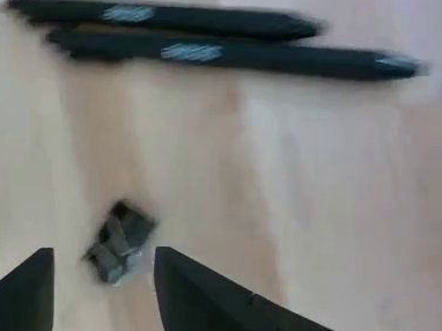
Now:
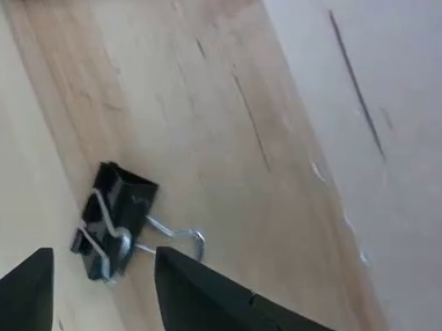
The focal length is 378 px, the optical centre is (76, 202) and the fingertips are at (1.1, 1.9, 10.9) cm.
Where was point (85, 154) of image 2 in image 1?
[104, 189]
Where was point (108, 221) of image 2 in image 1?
[117, 242]
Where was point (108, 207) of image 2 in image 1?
[124, 231]
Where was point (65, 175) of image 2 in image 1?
[85, 202]
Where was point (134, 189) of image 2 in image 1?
[142, 221]
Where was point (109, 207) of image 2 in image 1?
[124, 231]
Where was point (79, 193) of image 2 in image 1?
[96, 218]
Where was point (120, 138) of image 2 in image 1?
[135, 183]
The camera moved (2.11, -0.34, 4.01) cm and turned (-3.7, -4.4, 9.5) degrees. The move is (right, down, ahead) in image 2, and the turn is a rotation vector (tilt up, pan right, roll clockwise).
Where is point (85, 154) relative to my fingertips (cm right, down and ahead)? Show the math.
Same point in image 1: (104, 189)
Lens distortion: small
Without the rotation = (104, 189) rotated by (3.7, 4.4, -9.5) degrees = (129, 157)
Shift in x = 129 - 85 = 44 px
Pixels from centre = 129 - 76 = 53 px
Depth = (focal length · move right - pixels from centre · move ahead) / shift = (378 · 2.11 - 53 · 4.01) / 44 = (797.58 - 212.53) / 44 = 585.05 / 44 = 13.3 cm
Right of the camera = (x - centre x) · depth / focal length = (85 - 76) · 13.3 / 378 = 0.3 cm
Down from the camera = (y - centre y) · depth / focal length = (154 - 202) · 13.3 / 378 = -1.7 cm
From the fingertips = (right, down, depth) - fingertips = (0.3, -1.7, 13.3) - (1.1, 1.9, 10.9) = (-0.8, -3.6, 2.4) cm
Between the fingers? no
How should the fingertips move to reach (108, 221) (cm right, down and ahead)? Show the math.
Same point in image 1: (117, 242)
Lens distortion: small
Without the rotation = (117, 242) rotated by (3.7, 4.4, -9.5) degrees = (150, 208)
Shift in x = 150 - 108 = 42 px
Pixels from centre = 150 - 76 = 74 px
Depth = (focal length · move right - pixels from centre · move ahead) / shift = (378 · 2.11 - 74 · 4.01) / 42 = (797.58 - 296.74) / 42 = 500.84 / 42 = 11.9 cm
Right of the camera = (x - centre x) · depth / focal length = (108 - 76) · 11.9 / 378 = 1.0 cm
Down from the camera = (y - centre y) · depth / focal length = (221 - 202) · 11.9 / 378 = 0.6 cm
From the fingertips = (right, down, depth) - fingertips = (1.0, 0.6, 11.9) - (1.1, 1.9, 10.9) = (-0.1, -1.3, 1.0) cm
Between the fingers? maybe
